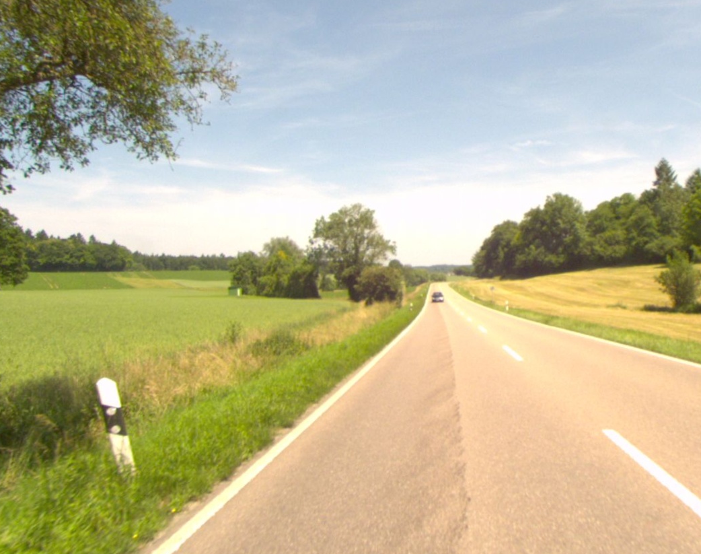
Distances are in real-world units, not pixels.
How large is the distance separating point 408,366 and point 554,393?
5.23 metres

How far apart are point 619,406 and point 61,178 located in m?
9.24

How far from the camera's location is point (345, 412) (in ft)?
30.0

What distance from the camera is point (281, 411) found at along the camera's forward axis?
28.7 feet

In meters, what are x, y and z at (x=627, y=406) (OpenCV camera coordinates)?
(4.07, 1.89, 8.29)

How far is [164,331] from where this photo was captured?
101 feet

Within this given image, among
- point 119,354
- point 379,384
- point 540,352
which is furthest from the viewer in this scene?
point 119,354

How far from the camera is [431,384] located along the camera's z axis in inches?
453

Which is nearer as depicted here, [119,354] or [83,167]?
[83,167]

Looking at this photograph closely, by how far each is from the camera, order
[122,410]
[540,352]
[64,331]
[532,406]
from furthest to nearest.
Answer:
[64,331]
[540,352]
[122,410]
[532,406]

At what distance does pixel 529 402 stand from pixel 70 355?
691 inches

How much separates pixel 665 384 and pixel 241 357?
13630mm

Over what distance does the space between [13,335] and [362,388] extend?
57.2 feet

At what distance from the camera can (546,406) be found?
8597mm

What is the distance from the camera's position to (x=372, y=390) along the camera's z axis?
11.1 metres

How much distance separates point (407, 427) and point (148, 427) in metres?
4.68

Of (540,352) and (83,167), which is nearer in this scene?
(83,167)

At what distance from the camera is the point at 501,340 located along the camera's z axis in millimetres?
21491

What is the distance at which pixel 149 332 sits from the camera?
29.8 metres

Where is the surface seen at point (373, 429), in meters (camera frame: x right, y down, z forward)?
(0.37, 1.97, 7.84)

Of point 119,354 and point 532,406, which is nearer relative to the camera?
point 532,406

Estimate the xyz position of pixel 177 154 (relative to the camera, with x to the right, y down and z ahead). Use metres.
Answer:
(-2.43, -1.79, 9.76)

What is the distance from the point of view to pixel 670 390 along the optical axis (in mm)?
9459
